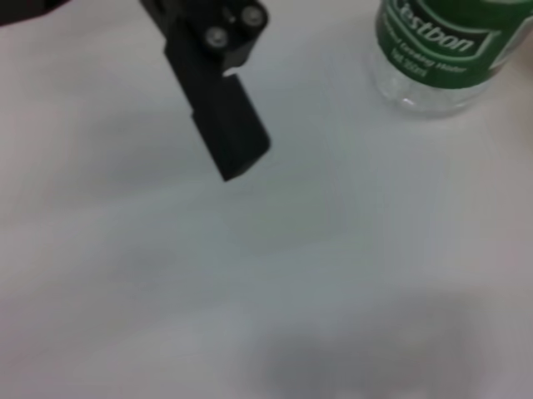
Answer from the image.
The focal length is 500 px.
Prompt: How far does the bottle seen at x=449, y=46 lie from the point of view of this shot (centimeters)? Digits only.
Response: 18.7

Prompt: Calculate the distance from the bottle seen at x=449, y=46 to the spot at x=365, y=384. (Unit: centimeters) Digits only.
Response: 13.4

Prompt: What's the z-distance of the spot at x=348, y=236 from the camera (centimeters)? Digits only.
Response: 22.1

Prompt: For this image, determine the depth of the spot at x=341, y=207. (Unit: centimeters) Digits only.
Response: 22.5

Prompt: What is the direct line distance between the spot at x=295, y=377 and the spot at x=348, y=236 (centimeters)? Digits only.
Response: 6.3

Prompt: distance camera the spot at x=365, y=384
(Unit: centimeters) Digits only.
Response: 20.1

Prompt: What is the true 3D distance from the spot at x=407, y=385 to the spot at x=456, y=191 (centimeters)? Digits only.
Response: 8.7

